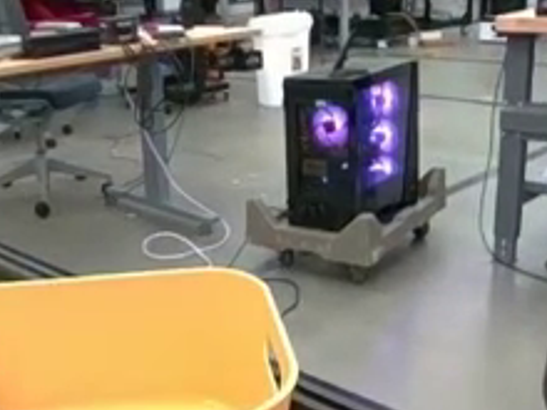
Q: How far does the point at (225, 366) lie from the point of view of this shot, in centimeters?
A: 43.6 centimeters
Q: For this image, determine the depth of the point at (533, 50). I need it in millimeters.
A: 2048 millimeters
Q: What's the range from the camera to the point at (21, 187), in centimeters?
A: 341.1 centimeters
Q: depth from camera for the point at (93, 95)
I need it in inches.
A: 145.2 inches
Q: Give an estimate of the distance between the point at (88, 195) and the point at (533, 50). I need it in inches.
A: 74.4 inches
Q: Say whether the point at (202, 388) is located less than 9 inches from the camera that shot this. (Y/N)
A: N
